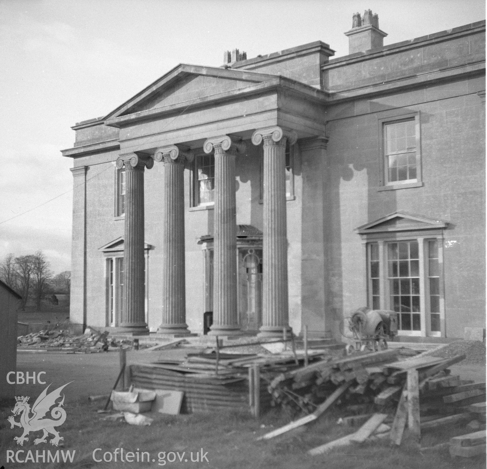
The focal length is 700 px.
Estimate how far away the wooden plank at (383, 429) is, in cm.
1040.6
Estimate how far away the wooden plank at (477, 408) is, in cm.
1111.7
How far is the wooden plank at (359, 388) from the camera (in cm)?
1080.5
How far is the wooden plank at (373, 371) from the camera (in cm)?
1106.2
